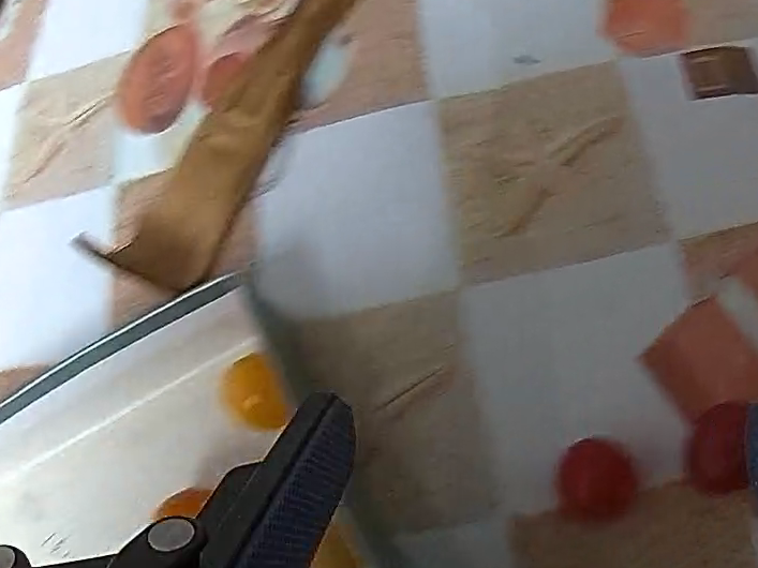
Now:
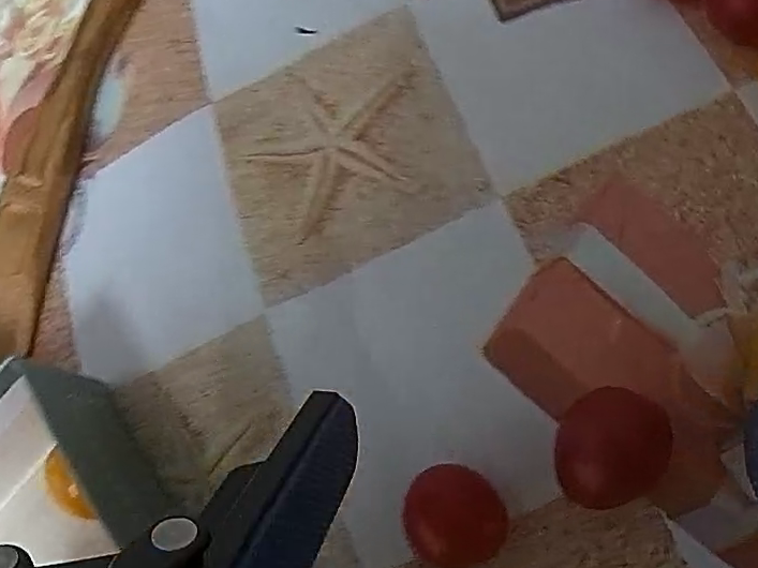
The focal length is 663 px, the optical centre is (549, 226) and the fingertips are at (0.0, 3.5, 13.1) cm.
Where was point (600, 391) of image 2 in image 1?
[724, 406]
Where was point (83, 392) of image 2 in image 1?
[275, 319]
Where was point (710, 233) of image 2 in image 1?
out of view
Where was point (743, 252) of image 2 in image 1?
out of view
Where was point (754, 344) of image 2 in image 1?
out of view
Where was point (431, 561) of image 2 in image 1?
[571, 512]
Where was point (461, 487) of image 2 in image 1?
[605, 458]
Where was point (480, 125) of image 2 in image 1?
[666, 179]
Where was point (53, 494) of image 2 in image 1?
[223, 399]
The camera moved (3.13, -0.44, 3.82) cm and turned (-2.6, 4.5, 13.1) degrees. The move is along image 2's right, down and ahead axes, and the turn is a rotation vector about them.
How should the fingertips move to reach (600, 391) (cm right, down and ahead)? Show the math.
Match in image 1: (724, 406)
Lens distortion: too large to triangulate
Depth ≈ 12.3 cm
Right of the camera = (x - centre x) × depth / focal length = (600 - 549) × 12.3 / 663 = 0.9 cm
Down from the camera = (y - centre y) × depth / focal length = (391 - 226) × 12.3 / 663 = 3.1 cm
Offset = (right, down, depth) - fingertips = (0.9, 3.1, 12.3) - (0.0, 3.5, 13.1) = (0.9, -0.4, -0.8) cm
If I closed now, would that point be between the fingertips? yes
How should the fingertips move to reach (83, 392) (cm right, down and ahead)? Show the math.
Match in image 1: (275, 319)
Lens distortion: too large to triangulate
Depth ≈ 12.8 cm
Right of the camera ≈ -11.3 cm
Down from the camera ≈ 4.0 cm
Offset = (right, down, depth) - fingertips = (-11.3, 4.0, 12.8) - (0.0, 3.5, 13.1) = (-11.3, 0.5, -0.3) cm
If I closed now, would that point be between the fingertips? no
